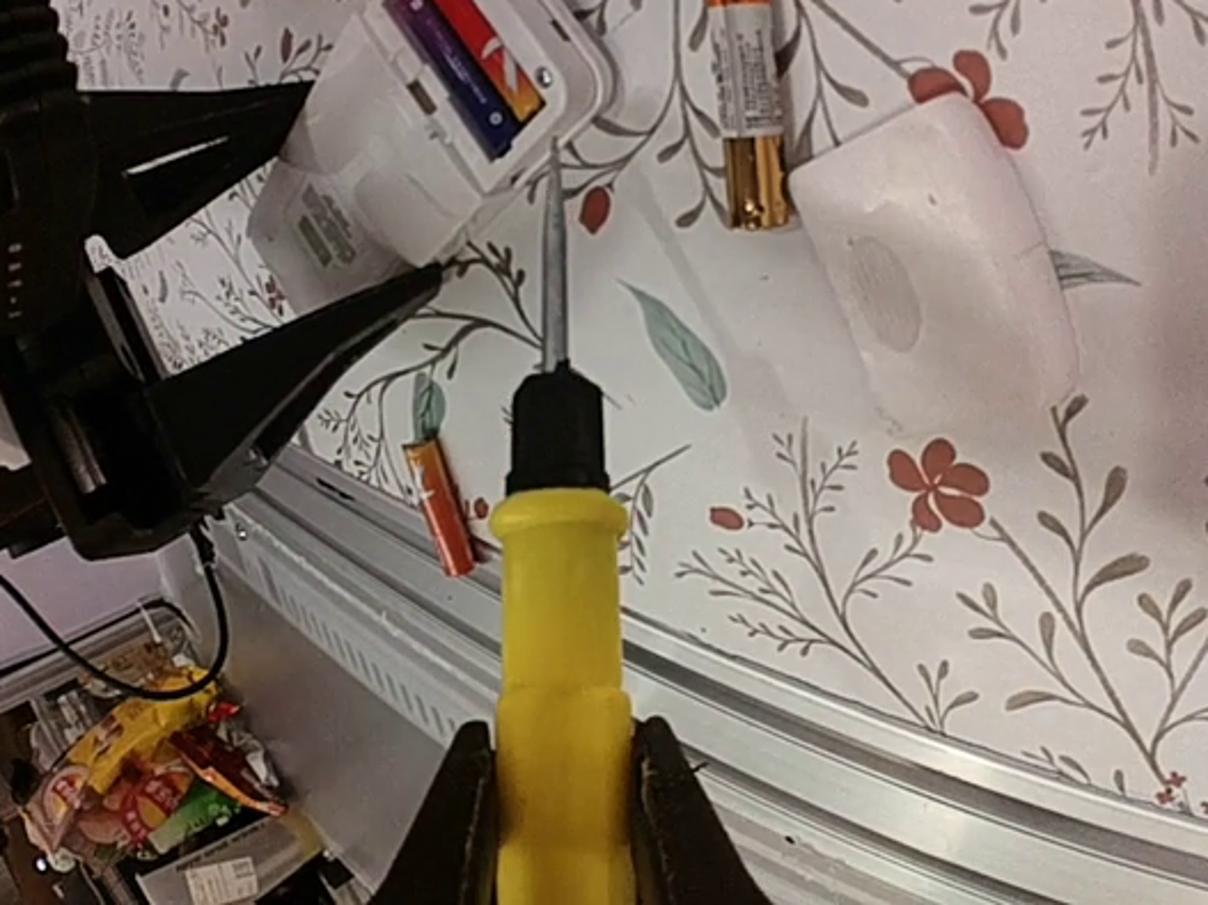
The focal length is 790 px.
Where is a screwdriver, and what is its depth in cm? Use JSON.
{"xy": [565, 720], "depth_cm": 8.2}
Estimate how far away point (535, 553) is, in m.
0.094
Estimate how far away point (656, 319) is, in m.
0.157
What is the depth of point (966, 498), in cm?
12.0
